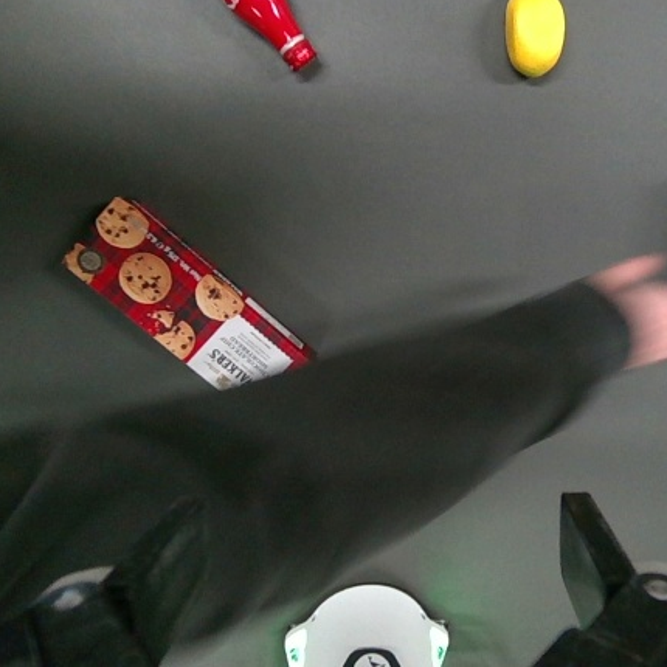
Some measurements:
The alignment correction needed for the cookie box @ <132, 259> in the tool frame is 0.230 m left and 0.031 m up.
